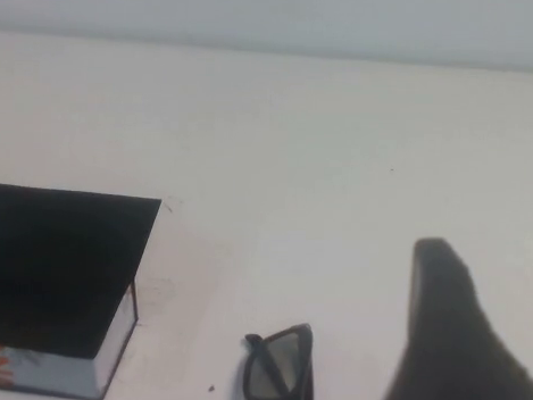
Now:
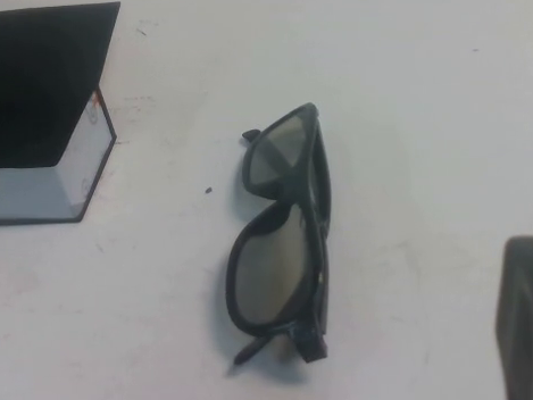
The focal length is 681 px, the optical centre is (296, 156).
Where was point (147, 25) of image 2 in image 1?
[175, 204]
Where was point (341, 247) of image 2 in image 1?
out of view
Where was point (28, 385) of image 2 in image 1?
out of view
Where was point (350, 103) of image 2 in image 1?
[338, 318]
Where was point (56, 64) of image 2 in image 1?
[103, 256]
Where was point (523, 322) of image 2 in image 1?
on the gripper
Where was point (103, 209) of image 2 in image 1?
[121, 392]
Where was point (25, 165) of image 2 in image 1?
[68, 354]
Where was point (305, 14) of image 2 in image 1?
[310, 217]
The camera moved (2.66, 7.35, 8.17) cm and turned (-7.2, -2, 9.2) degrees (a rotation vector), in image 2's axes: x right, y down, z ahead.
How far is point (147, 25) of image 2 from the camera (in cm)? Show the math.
In image 1: (175, 204)
Lens distortion: small
Corrected for the turn = (175, 204) rotated by (7.2, 2, -9.2) degrees = (202, 135)
Shift in y = 135 - 25 = 110 px
Pixels from centre = 135 - 156 = -21 px
Depth = (focal length * move down - pixels from centre * move ahead) / shift = (681 * 7.35 - (-21) * 8.17) / 110 = (5005.35 - (-171.57)) / 110 = 5176.92 / 110 = 47.1 cm
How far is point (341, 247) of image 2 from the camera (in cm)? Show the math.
In image 1: out of view, so can't triangulate
Depth ~ 30.5 cm
